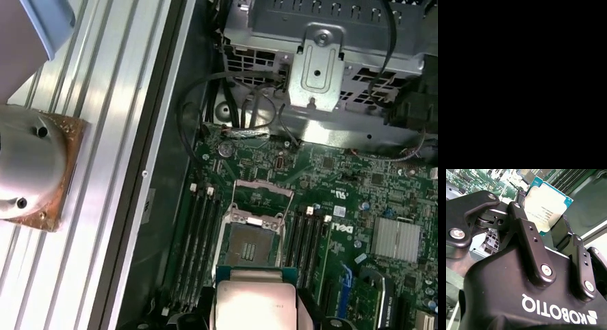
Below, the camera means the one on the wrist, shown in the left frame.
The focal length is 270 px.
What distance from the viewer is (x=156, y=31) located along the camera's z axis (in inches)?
15.81

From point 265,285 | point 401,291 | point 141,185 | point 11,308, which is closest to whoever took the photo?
point 265,285

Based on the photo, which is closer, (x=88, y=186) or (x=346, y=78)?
(x=346, y=78)

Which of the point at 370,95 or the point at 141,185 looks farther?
the point at 370,95

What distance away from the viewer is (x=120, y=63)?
39.8cm

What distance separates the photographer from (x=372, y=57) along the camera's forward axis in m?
0.258

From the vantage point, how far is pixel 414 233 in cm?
29.6

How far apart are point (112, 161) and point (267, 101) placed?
227mm

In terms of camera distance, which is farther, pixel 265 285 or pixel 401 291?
pixel 401 291

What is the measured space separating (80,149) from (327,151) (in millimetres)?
330

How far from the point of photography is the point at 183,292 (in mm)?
318

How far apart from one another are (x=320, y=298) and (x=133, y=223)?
0.772 feet

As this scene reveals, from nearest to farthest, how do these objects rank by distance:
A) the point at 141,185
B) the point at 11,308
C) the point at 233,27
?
the point at 141,185 < the point at 233,27 < the point at 11,308

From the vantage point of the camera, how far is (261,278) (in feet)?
0.497

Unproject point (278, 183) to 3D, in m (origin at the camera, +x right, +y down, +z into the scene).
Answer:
(0.071, 0.018, 0.328)

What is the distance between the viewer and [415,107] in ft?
0.829

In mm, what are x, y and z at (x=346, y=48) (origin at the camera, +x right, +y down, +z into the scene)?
(123, -115, 260)

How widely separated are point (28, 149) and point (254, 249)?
0.289m

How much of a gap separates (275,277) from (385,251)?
210mm

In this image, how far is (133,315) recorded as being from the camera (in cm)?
25.6

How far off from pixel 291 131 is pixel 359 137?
0.085 meters

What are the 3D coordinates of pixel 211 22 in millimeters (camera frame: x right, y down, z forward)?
(-8, -148, 277)

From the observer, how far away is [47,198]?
35.6 cm
